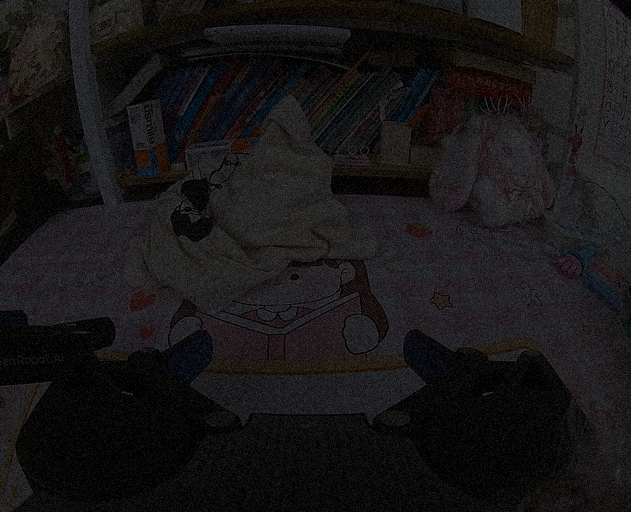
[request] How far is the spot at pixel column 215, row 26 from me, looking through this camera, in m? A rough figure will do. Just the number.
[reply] 0.36
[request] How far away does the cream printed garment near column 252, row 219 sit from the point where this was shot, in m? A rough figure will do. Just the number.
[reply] 0.32
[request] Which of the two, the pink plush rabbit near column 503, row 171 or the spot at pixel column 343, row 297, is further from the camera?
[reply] pink plush rabbit near column 503, row 171
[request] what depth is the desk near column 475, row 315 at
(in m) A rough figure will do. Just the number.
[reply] 0.26
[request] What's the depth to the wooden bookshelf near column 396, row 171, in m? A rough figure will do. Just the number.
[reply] 0.48
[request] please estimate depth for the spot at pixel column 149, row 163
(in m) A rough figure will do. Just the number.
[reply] 0.46
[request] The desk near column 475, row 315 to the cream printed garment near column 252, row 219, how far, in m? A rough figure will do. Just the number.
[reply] 0.26
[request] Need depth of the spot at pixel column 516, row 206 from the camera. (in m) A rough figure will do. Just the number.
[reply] 0.37
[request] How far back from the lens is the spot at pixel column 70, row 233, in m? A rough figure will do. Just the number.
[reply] 0.41
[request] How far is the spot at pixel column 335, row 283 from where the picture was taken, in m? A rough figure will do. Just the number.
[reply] 0.31
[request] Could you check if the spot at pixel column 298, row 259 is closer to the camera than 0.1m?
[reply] No.
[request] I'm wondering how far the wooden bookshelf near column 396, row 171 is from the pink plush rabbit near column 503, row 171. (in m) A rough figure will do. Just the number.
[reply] 0.18
